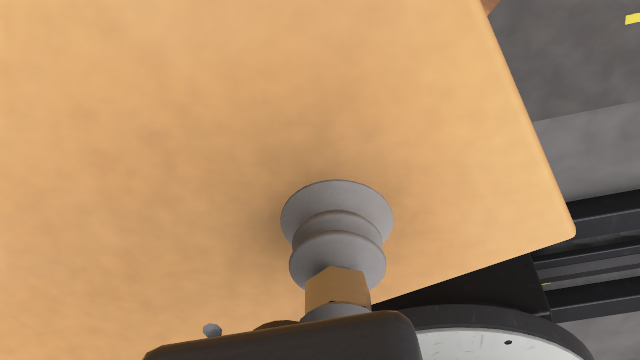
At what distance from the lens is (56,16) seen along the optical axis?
0.10m

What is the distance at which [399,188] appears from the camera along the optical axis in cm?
12.9

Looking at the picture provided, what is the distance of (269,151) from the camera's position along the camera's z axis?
124 millimetres

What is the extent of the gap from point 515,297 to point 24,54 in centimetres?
71.3

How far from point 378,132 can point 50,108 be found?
0.208 feet

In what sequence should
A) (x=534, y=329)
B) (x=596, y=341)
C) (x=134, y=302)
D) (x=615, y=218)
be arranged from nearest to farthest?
(x=134, y=302) < (x=534, y=329) < (x=615, y=218) < (x=596, y=341)

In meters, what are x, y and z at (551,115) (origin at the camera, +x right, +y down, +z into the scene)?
(0.295, -0.082, 0.782)

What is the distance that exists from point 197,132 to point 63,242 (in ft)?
0.16

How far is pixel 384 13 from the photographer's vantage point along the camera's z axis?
0.341 ft

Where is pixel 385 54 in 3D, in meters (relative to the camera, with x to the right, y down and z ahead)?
(0.012, -0.022, 0.109)

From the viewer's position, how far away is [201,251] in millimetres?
143

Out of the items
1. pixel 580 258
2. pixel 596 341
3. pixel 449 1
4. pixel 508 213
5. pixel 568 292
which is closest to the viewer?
pixel 449 1

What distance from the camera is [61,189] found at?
0.13 meters

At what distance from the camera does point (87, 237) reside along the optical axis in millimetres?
141

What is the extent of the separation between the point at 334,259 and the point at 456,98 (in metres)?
0.04

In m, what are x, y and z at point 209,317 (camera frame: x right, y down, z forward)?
(-0.029, 0.036, 0.159)

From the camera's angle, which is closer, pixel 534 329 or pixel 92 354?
pixel 92 354

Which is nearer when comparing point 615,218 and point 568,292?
point 615,218

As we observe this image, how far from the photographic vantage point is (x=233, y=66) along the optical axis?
11.1cm

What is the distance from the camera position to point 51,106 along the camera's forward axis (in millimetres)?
117

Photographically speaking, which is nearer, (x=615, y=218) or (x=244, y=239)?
(x=244, y=239)

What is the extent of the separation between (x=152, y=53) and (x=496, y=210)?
0.255ft
